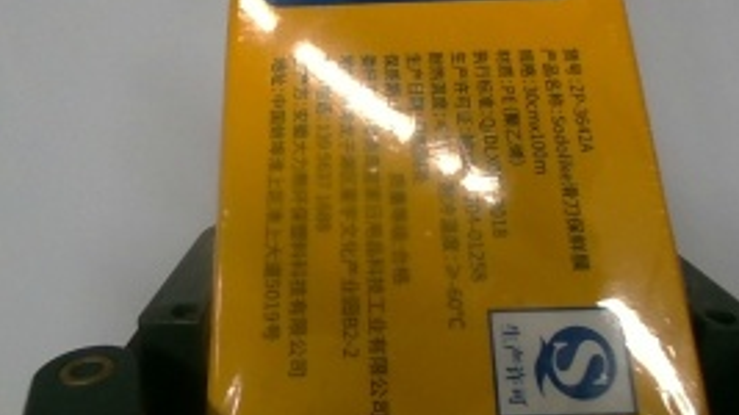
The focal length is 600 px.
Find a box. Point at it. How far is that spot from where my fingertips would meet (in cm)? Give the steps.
Where the fingertips would meet: at (409, 269), depth: about 11.2 cm
Box: at (438, 222), depth: about 7.3 cm
Forward = object depth - fingertip depth = 7.3 - 11.2 = -3.9 cm
Right of the fingertips: about 0.0 cm
Down from the fingertips: about -0.8 cm
Total distance = sqrt(forward^2 + right^2 + down^2) = sqrt((-3.9)^2 + 0.0^2 + (-0.8)^2) = 4.0 cm
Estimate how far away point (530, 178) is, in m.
0.074
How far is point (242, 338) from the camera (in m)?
0.069
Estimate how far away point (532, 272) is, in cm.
7.1
